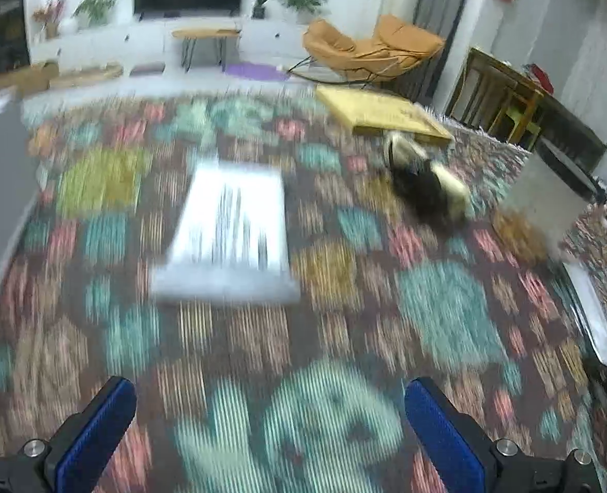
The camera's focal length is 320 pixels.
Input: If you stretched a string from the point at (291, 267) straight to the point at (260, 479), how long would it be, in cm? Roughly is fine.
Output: roughly 13 centimeters
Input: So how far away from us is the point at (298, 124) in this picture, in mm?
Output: Maybe 365 millimeters.
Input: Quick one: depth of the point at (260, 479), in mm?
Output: It's about 116 millimeters away.
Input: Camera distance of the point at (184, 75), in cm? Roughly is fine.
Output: The point at (184, 75) sits about 193 centimeters away.
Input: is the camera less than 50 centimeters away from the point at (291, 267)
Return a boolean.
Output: True
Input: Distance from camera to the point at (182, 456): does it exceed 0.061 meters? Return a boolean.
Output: True
